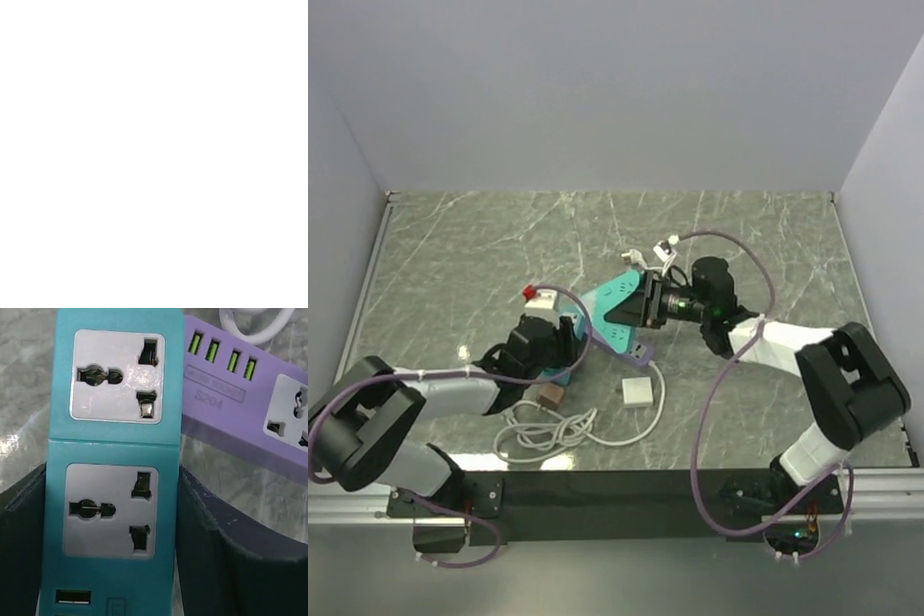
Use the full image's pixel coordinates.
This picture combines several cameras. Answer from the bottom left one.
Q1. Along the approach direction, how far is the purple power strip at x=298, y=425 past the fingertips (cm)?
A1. About 3 centimeters along the axis.

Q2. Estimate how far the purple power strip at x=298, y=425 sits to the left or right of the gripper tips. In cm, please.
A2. Should be 9 centimeters to the right.

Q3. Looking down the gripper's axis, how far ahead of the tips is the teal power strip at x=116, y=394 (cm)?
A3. 1 centimeter or so.

